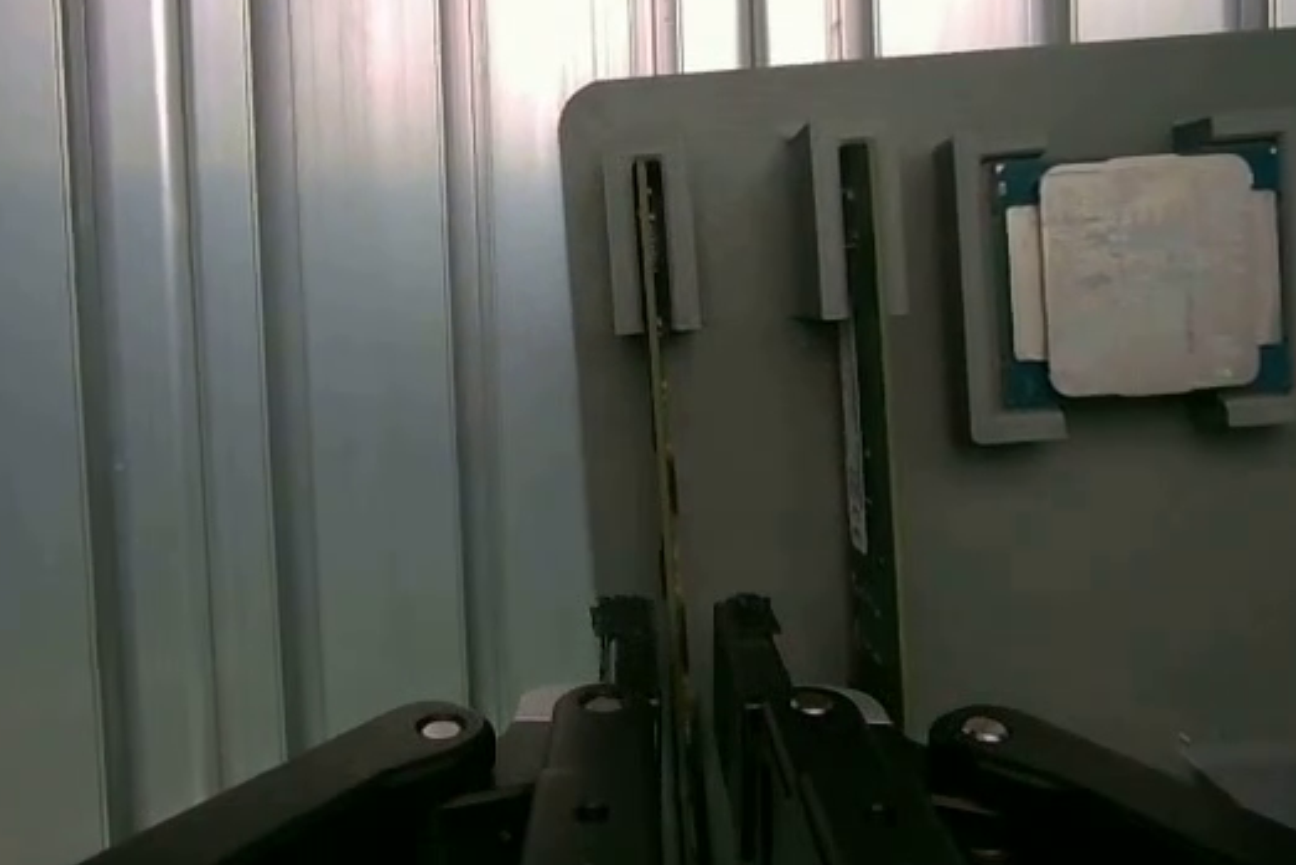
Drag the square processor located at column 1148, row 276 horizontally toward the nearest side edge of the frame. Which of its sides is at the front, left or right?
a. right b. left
a. right

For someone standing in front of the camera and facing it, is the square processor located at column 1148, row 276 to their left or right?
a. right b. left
b. left

